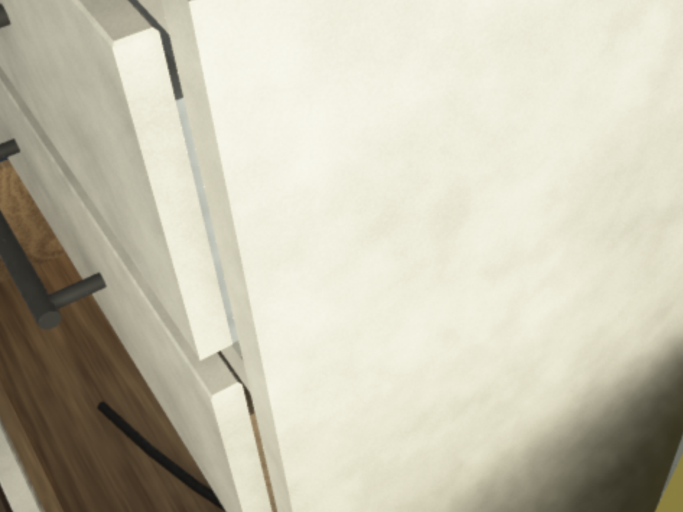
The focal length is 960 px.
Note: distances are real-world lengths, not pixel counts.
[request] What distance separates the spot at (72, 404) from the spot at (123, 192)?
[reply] Approximately 393mm.
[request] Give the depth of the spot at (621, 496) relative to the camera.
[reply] Approximately 556mm.
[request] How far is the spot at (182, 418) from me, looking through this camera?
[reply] Approximately 428mm.
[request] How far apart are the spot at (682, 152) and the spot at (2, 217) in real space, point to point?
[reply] Approximately 327mm.
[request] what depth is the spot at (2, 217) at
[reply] Approximately 491mm.
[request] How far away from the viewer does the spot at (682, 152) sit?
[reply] Approximately 352mm.
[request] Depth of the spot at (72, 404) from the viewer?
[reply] Approximately 662mm.
